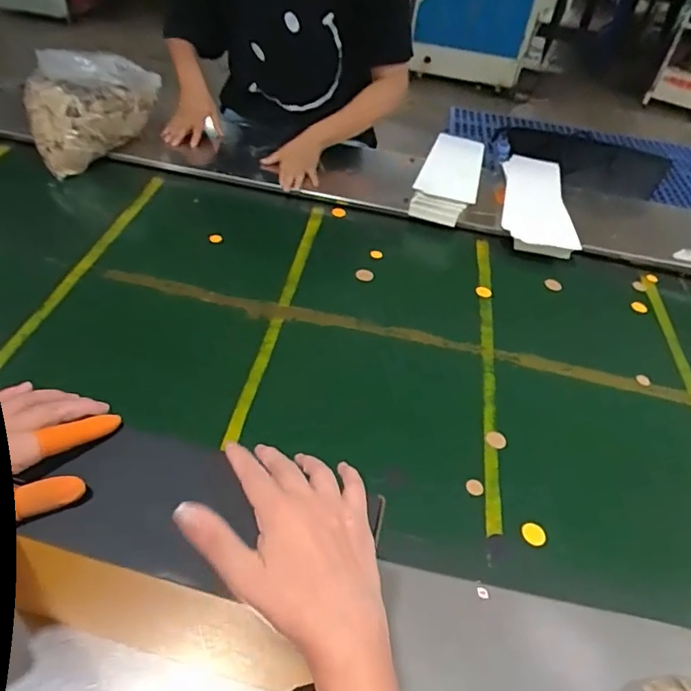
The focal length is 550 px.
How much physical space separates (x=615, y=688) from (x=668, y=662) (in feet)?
0.233

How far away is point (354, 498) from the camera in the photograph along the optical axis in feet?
1.311

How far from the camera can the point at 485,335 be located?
0.955 metres

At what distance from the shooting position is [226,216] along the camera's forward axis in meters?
1.283

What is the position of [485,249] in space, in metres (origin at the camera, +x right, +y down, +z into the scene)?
(0.294, -0.202, 1.149)

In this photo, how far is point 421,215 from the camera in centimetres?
117.8

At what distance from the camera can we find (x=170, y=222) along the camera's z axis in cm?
130.0

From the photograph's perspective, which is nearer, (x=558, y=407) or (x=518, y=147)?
(x=558, y=407)

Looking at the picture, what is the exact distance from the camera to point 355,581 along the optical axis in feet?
1.107

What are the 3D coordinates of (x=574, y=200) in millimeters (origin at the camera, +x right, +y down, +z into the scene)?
(544, -345, 1300)

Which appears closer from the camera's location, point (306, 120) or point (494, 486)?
point (494, 486)

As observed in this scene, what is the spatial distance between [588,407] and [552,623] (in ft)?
1.145

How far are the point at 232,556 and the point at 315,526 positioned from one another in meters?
0.058

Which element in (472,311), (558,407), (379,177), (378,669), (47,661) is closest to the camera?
(378,669)

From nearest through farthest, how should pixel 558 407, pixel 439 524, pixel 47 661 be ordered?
pixel 47 661 → pixel 439 524 → pixel 558 407

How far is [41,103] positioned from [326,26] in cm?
64.8

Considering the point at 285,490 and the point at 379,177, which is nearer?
the point at 285,490

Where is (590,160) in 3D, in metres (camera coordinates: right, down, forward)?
(0.620, -0.467, 1.383)

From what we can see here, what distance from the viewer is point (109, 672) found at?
0.505 meters

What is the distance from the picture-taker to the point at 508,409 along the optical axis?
0.839 metres

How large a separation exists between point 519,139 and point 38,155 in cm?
115.6

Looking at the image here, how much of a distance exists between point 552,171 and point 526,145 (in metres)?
0.108

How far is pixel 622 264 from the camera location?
3.850ft
